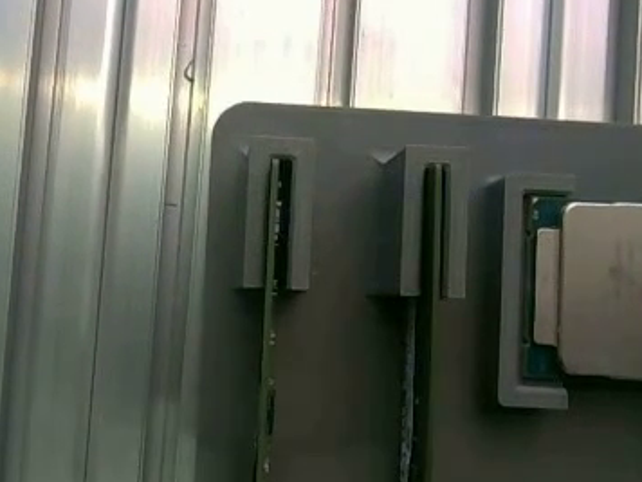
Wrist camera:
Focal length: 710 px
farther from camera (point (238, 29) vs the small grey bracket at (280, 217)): Point (238, 29)
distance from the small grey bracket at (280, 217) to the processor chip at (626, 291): 8.7 cm
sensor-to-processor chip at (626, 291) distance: 18.4 cm
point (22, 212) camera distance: 18.2 cm
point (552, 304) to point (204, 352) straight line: 8.8 cm
